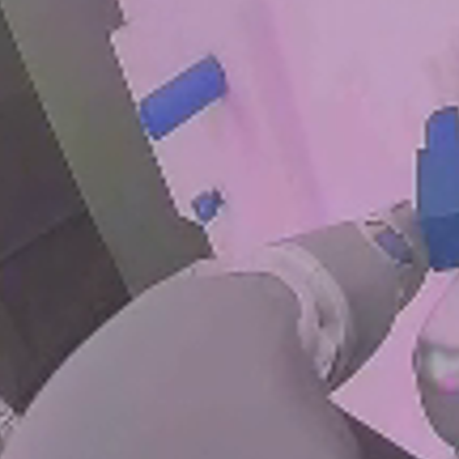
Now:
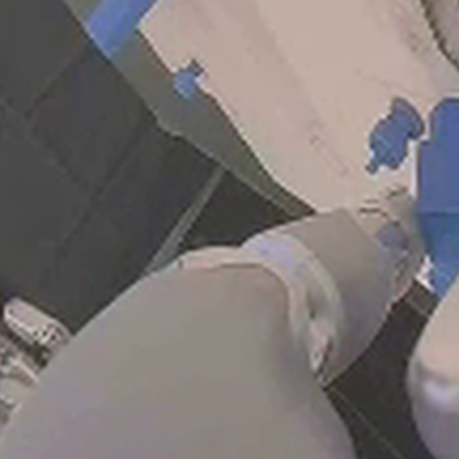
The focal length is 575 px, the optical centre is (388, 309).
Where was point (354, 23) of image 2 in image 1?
[409, 128]
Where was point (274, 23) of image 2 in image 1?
[314, 147]
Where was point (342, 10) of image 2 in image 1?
[398, 117]
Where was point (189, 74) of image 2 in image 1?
[206, 203]
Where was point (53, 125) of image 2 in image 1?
[18, 289]
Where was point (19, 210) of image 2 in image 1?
out of view
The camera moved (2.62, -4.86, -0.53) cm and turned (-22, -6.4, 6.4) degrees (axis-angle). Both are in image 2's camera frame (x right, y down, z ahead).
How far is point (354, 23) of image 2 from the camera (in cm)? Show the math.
Same point in image 1: (409, 128)
Lens distortion: too large to triangulate
Depth by eye ≈ 15.8 cm
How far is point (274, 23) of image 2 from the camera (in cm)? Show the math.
Same point in image 1: (314, 147)
Lens distortion: too large to triangulate
Depth by eye ≈ 20.4 cm
